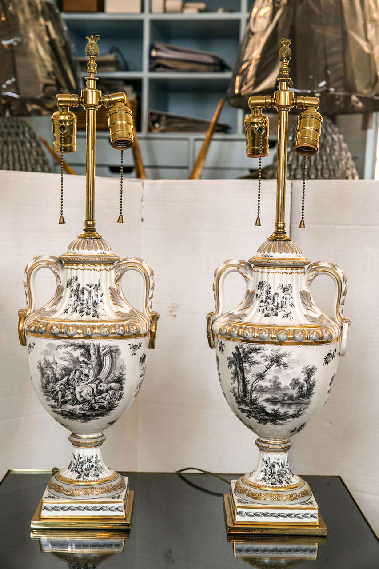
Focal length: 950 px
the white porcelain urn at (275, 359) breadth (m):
0.18
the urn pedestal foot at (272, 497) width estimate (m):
0.14
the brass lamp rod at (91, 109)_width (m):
0.10
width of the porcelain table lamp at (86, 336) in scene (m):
0.21
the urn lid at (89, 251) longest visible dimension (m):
0.09
